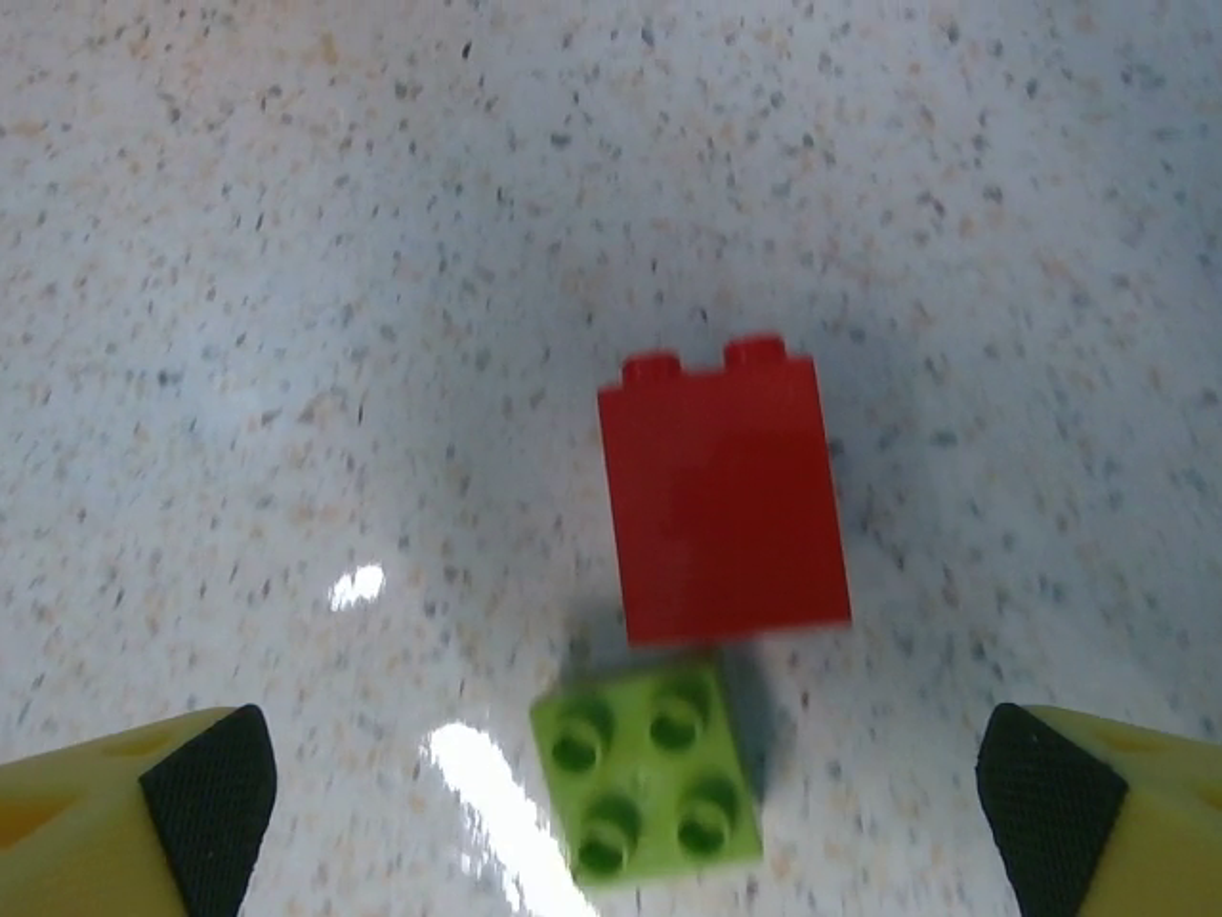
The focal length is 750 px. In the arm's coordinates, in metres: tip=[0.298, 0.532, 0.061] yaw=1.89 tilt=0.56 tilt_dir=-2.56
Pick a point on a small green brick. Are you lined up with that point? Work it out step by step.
Small green brick: pixel (650, 788)
Where the gripper would land: (650, 698)
Offset right in the picture: about -0.001 m
Offset up in the picture: about -0.015 m
Picture right, in the arm's axes = (cos(yaw), sin(yaw)) = (cos(1.89), sin(1.89)) = (-0.314, 0.949)
Picture up, in the arm's axes = (-sin(yaw), cos(yaw)) = (-0.949, -0.314)
Move = offset right * picture right + offset up * picture up = -0.001 * (-0.314, 0.949) + (-0.015) * (-0.949, -0.314) = (0.015, 0.004) m
New position = tip + move = (0.298, 0.532) + (0.015, 0.004) = (0.313, 0.536) m
Length of the move = sqrt(0.015^2 + 0.004^2) = 0.016 m
Lined up (within 0.02 m)? 0.016 < 0.02, so yes
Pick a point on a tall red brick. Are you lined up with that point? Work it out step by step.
Tall red brick: pixel (726, 499)
Where the gripper would land: (650, 698)
Offset right in the picture: about 0.013 m
Offset up in the picture: about 0.030 m
Picture right, in the arm's axes = (cos(yaw), sin(yaw)) = (cos(1.89), sin(1.89)) = (-0.314, 0.949)
Picture up, in the arm's axes = (-sin(yaw), cos(yaw)) = (-0.949, -0.314)
Move = offset right * picture right + offset up * picture up = 0.013 * (-0.314, 0.949) + 0.030 * (-0.949, -0.314) = (-0.033, 0.003) m
New position = tip + move = (0.298, 0.532) + (-0.033, 0.003) = (0.265, 0.535) m
Length of the move = sqrt((-0.033)^2 + 0.003^2) = 0.033 m
Lined up (within 0.02 m)? 0.033 >= 0.02, so no
